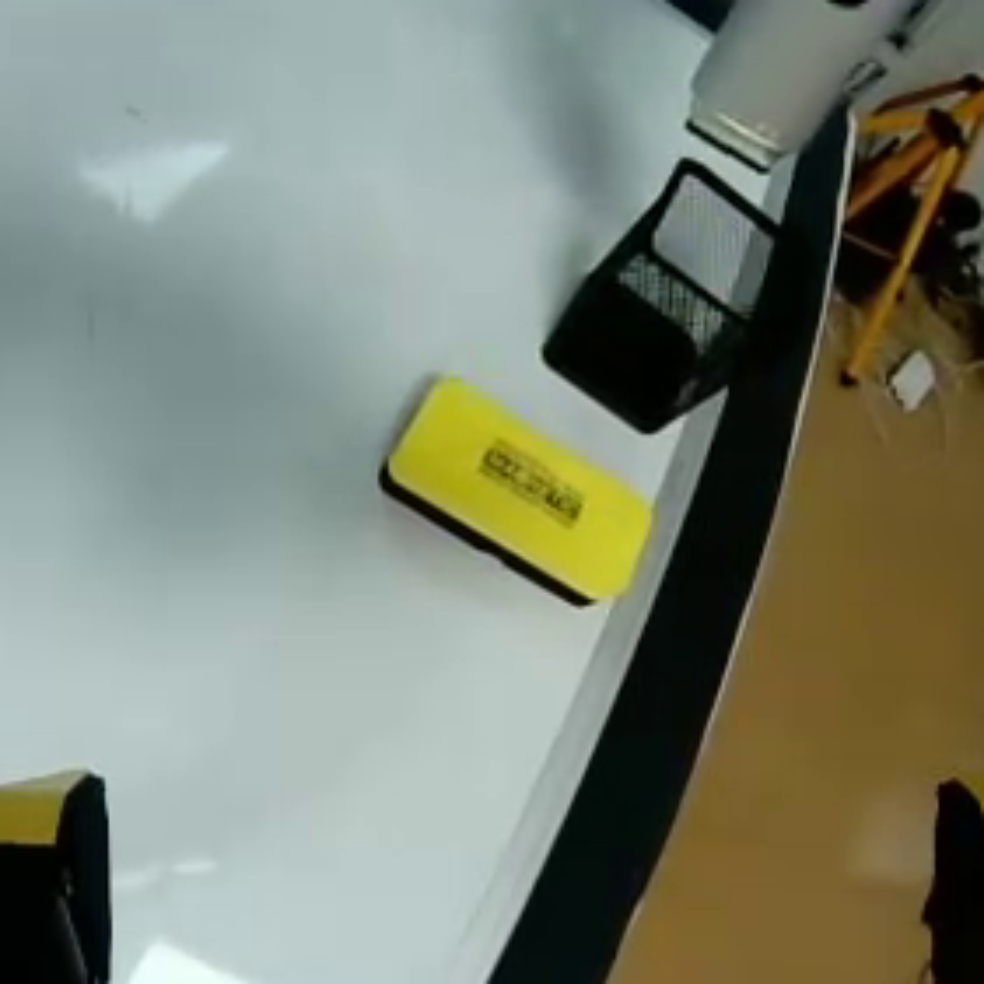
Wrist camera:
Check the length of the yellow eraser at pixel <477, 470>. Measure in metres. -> Around 0.108 metres.
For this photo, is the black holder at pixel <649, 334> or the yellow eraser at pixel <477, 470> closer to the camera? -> The yellow eraser.
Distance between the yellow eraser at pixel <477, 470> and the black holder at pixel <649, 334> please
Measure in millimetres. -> Around 142 millimetres.
